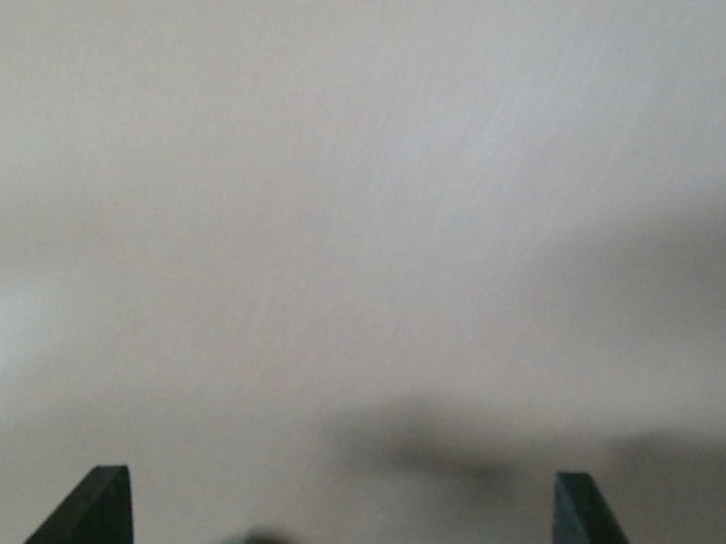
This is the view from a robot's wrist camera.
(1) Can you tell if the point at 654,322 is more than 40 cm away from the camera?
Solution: no
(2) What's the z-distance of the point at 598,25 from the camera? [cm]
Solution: 16.5 cm
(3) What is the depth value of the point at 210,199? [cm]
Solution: 22.3 cm
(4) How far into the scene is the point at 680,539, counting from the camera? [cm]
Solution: 17.3 cm
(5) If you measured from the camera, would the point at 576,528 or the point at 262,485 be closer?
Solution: the point at 576,528
